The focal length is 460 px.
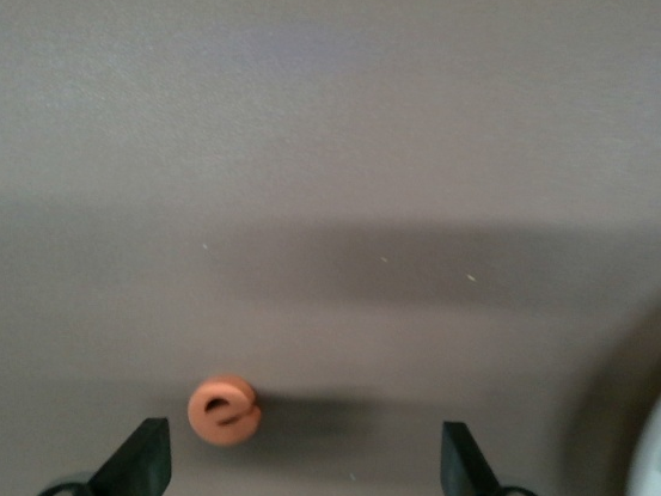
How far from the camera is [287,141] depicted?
0.551ft

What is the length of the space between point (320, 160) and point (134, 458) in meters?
0.111

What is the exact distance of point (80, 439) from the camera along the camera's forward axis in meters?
0.187

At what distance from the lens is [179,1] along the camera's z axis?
16.2 centimetres

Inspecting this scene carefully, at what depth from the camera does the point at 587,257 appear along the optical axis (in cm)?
17.0

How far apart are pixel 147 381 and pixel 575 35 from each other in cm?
20.4

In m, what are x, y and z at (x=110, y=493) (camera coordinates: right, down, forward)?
(-0.054, 0.060, 0.112)

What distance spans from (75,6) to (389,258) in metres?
0.141

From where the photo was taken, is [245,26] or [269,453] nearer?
[245,26]

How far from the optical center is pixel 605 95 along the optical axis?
0.162 meters

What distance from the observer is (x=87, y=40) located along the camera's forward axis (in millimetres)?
165

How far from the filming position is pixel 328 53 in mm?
163

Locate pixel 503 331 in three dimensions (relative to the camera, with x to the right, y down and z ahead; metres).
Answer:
(0.067, 0.032, 0.175)

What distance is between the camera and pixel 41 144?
0.559 feet

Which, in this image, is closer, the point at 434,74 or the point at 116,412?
the point at 434,74

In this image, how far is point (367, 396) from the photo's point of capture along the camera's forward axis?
18.1 centimetres

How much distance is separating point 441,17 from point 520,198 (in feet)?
0.228

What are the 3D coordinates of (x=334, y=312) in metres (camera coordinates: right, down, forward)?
(0.001, 0.025, 0.176)

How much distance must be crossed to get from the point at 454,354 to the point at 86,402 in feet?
0.485

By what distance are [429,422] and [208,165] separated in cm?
13.1
